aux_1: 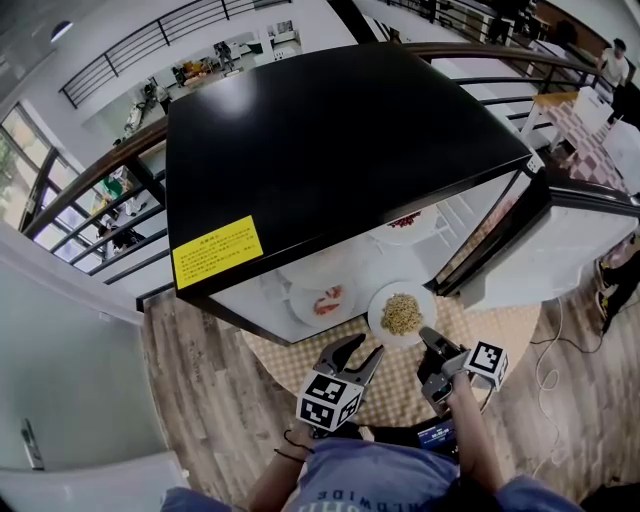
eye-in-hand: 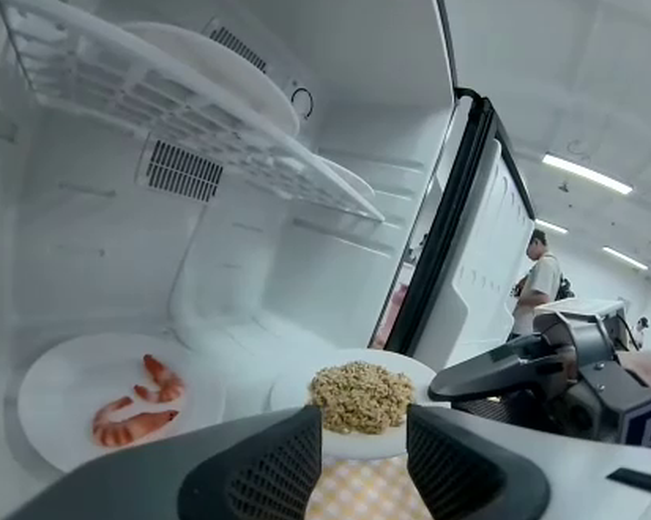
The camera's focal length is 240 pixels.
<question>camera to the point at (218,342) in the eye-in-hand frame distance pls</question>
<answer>Roughly 273 millimetres</answer>
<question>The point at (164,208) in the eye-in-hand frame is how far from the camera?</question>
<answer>Roughly 254 millimetres</answer>
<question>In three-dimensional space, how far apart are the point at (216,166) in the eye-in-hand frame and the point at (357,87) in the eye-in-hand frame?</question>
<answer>Roughly 228 millimetres</answer>
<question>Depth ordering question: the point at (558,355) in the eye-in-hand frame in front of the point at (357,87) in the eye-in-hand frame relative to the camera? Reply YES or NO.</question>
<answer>YES</answer>
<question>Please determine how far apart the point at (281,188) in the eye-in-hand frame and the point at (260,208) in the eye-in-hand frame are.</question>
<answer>Roughly 45 millimetres</answer>
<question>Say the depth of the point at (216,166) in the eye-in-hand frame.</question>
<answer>Roughly 289 millimetres</answer>
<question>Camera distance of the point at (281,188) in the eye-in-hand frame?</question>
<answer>Roughly 347 millimetres</answer>
